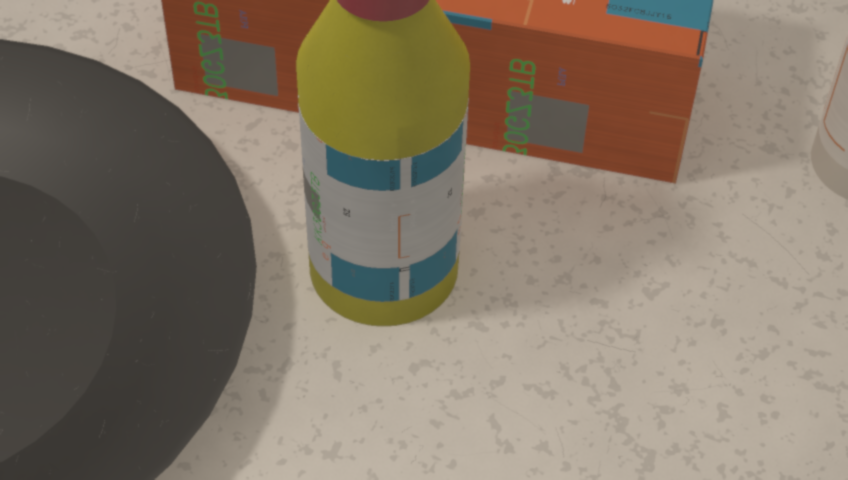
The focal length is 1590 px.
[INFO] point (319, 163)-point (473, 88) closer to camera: Point (319, 163).
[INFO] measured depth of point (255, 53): 59.9 centimeters.
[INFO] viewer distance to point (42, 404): 53.1 centimeters.
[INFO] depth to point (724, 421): 53.6 centimeters.
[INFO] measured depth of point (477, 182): 60.0 centimeters.
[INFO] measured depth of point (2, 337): 54.7 centimeters.
